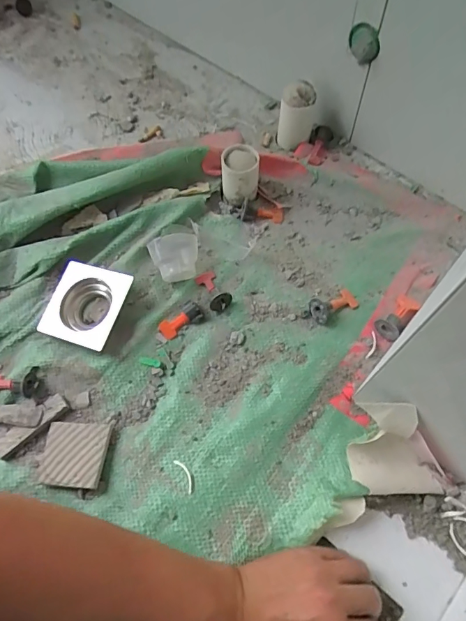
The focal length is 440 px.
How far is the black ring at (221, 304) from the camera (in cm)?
55.6
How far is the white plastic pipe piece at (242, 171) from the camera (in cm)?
61.1
